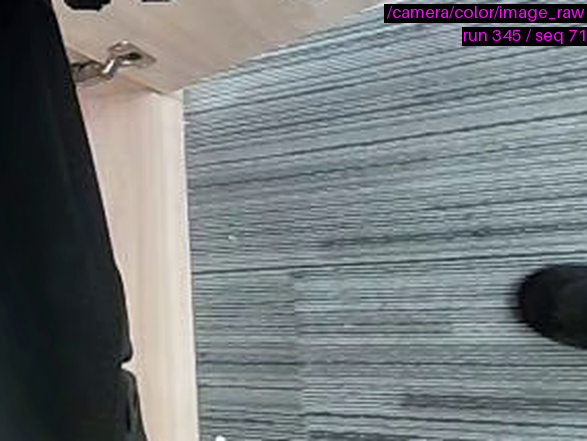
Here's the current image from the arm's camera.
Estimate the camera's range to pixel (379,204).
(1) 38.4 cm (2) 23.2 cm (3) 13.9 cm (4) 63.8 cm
4
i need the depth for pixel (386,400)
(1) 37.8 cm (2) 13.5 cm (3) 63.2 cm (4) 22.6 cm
3
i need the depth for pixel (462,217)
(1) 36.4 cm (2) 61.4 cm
2
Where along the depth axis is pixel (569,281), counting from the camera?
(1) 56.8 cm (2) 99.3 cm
1
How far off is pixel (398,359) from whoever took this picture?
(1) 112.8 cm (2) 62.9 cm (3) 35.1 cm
2
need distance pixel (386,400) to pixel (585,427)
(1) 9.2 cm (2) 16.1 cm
2
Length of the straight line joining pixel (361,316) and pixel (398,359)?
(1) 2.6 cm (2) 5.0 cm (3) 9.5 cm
2
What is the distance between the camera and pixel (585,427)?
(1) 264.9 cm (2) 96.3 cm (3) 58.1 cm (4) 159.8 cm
3
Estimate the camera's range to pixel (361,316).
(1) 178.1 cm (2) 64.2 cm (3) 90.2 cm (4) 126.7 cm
2
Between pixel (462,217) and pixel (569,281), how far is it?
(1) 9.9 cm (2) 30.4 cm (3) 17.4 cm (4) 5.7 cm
1
